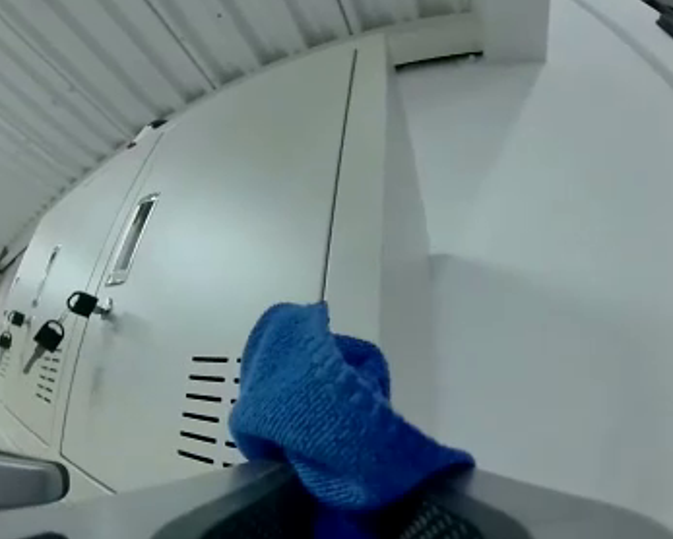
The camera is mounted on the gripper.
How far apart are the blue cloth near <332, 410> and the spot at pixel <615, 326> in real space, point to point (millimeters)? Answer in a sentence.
My estimate is 638 mm.
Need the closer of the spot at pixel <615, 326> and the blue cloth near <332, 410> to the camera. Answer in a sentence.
Pretty sure it's the blue cloth near <332, 410>.
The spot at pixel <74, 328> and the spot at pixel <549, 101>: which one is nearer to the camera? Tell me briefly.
Going with the spot at pixel <74, 328>.
